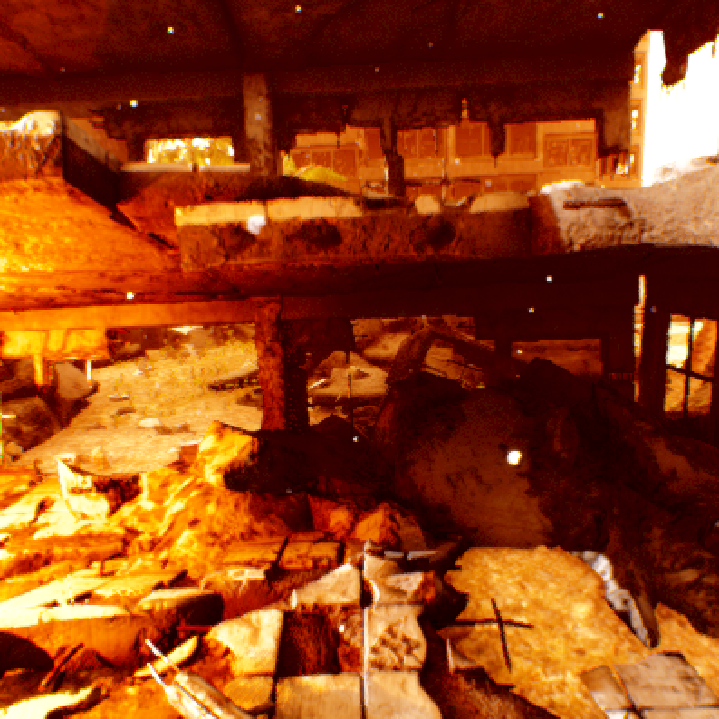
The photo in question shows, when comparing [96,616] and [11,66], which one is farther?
[11,66]

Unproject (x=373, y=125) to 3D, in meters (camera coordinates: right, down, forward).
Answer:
(0.20, -3.19, 8.27)

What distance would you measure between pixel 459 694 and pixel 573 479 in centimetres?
288

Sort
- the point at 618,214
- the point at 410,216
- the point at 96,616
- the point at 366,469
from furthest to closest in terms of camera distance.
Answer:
the point at 366,469 > the point at 96,616 > the point at 410,216 > the point at 618,214

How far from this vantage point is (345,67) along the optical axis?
805cm

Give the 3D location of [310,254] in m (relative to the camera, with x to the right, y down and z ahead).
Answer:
(-0.29, -0.60, 3.44)

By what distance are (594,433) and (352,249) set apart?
13.4ft

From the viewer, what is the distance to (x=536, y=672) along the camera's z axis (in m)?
3.82

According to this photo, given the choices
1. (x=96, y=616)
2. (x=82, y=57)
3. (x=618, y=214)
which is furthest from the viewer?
(x=82, y=57)

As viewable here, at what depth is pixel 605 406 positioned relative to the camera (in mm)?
6084

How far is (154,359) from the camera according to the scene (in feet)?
66.2

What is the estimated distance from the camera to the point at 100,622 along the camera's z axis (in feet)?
13.1

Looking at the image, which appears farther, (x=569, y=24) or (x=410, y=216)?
(x=569, y=24)

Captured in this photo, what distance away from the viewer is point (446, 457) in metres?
6.23

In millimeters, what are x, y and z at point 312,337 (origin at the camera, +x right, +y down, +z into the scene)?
(-655, -273, 8106)

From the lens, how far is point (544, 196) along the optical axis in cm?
318

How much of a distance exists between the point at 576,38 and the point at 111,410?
11.5 meters

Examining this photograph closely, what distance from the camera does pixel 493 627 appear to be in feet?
14.1

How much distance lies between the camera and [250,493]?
18.5 ft

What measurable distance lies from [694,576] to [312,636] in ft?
10.2

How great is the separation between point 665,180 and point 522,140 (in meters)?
36.7

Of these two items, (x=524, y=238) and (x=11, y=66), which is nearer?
(x=524, y=238)

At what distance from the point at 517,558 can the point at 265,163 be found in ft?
19.3
